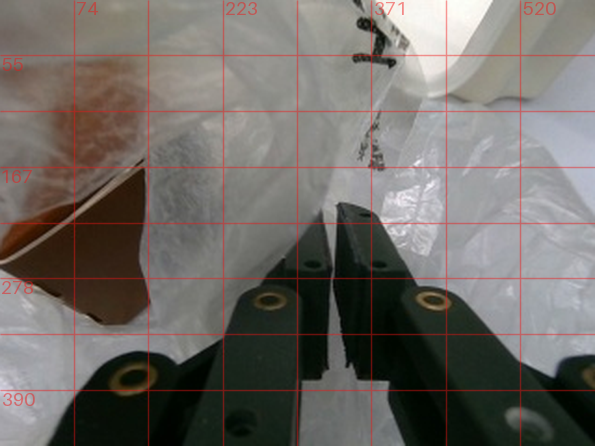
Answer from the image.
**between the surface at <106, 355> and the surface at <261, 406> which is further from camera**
surface at <106, 355>

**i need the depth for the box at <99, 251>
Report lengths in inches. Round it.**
3

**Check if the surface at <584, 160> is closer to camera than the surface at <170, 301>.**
no

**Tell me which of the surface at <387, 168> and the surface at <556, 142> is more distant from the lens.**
surface at <556, 142>

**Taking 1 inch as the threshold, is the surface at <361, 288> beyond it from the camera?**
yes

